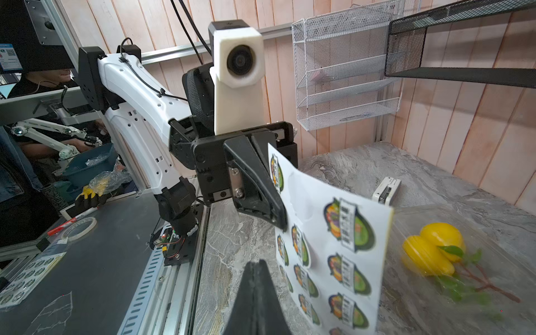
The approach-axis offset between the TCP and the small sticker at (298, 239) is 1.3 centimeters.
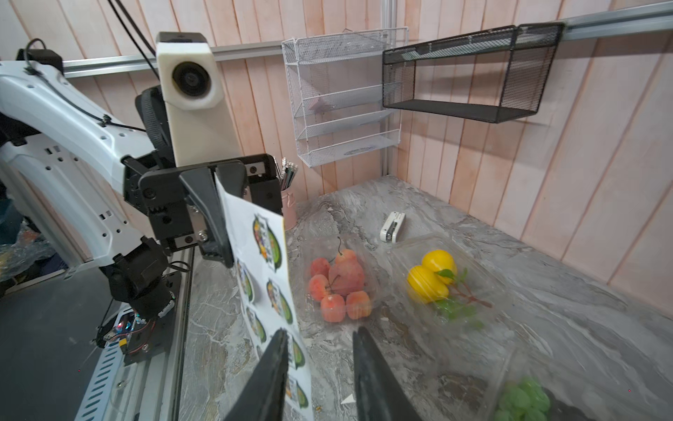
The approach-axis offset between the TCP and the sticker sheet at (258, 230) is 2.0 centimeters.
